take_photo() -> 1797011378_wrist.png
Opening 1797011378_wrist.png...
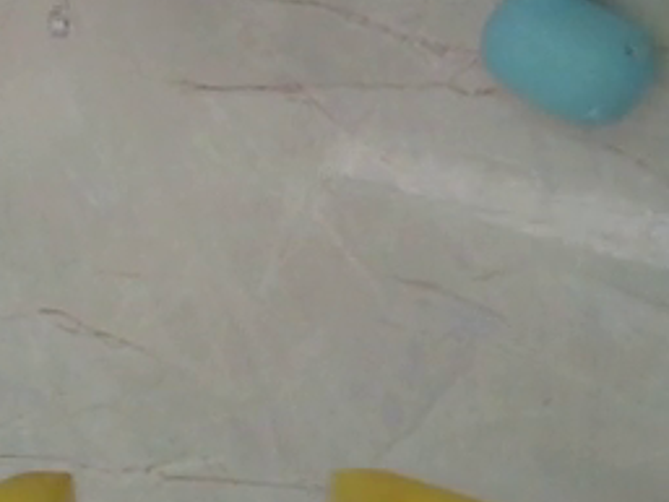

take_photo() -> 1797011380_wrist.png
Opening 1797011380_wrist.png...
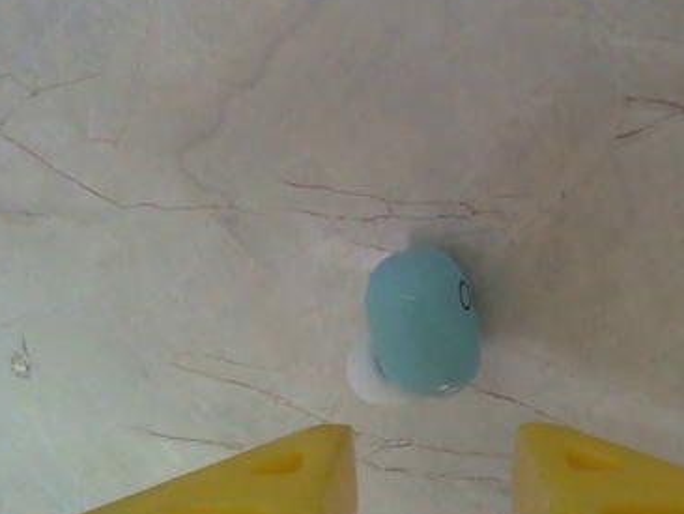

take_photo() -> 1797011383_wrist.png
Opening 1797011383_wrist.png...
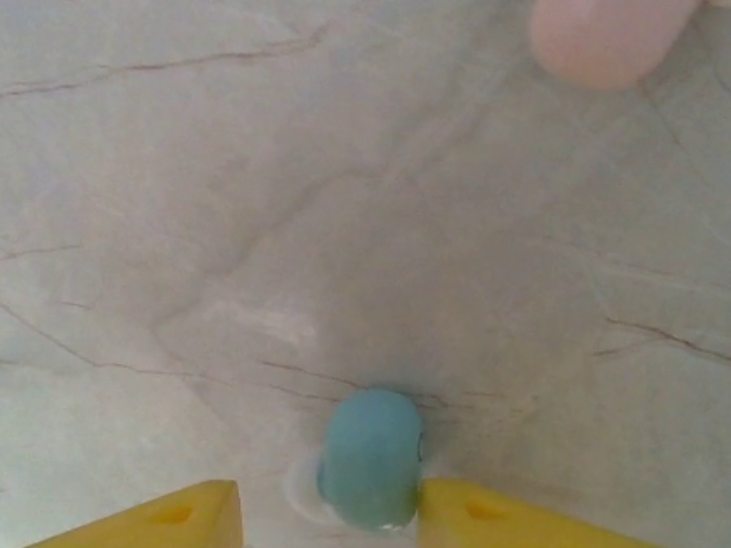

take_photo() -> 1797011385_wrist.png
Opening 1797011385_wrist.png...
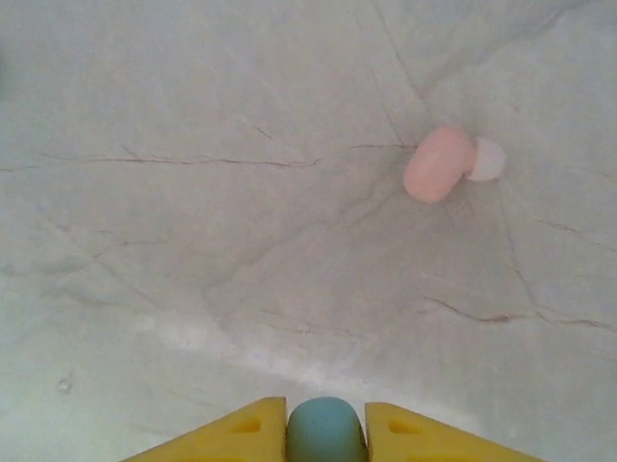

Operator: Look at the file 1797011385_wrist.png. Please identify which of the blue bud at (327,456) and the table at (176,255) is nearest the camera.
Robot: the blue bud
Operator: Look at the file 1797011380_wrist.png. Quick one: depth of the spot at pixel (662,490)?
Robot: 70 millimeters
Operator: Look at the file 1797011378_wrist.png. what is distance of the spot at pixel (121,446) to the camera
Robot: 233 millimeters
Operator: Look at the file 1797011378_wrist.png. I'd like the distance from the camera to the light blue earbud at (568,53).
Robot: 129 millimeters
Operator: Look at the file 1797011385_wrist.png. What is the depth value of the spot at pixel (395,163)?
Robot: 144 millimeters
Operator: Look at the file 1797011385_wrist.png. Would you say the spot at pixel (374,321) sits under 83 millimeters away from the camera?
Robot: no
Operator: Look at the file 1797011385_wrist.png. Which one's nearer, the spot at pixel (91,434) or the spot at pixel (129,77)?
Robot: the spot at pixel (129,77)
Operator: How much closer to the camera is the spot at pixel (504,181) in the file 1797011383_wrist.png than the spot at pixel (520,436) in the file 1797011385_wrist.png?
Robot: 65 millimeters
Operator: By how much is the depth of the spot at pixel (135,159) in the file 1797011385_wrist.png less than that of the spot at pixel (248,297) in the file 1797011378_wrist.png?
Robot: 30 millimeters
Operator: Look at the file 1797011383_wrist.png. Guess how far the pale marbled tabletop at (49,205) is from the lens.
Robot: 107 millimeters
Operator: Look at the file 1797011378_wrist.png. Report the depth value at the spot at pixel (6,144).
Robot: 216 millimeters
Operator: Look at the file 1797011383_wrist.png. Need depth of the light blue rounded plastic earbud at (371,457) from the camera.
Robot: 91 millimeters
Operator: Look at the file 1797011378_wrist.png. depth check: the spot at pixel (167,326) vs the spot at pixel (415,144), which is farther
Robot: the spot at pixel (167,326)
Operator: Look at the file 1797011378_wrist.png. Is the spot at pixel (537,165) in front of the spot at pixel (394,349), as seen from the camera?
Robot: yes
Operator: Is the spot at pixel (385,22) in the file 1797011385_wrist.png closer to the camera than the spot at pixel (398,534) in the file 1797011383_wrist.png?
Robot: no
